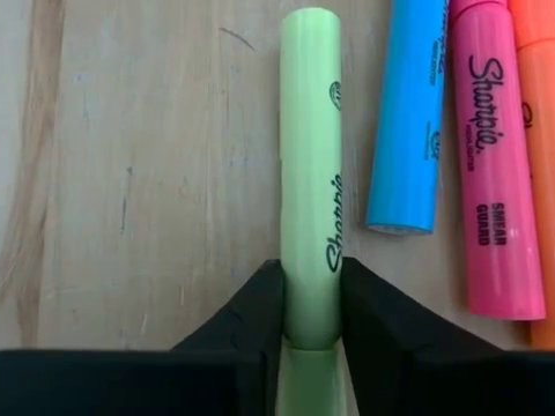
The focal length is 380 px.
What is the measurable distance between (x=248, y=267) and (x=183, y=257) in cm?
1.8

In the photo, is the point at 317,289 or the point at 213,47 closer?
the point at 317,289

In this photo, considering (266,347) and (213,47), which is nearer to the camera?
(266,347)

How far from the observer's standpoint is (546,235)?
101mm

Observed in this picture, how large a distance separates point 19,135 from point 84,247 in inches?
1.45

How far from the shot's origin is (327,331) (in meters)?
0.09

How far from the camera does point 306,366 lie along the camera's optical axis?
88mm

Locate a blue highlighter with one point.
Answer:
(413, 116)

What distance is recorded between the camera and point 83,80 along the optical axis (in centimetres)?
10.5

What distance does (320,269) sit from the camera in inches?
3.56

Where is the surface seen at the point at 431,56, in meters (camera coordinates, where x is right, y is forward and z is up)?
(0.041, 0.100, 0.041)

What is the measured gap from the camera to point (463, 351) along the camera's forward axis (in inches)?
2.24

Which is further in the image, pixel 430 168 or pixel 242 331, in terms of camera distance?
pixel 430 168

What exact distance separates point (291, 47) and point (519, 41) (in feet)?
0.22

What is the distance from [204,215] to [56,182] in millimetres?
42

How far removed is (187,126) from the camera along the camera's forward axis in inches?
4.21

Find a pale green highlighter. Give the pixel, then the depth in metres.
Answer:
(310, 162), 0.094 metres

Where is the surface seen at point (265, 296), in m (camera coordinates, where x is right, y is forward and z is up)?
(-0.003, 0.078, -0.019)

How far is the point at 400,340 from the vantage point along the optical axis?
61 mm
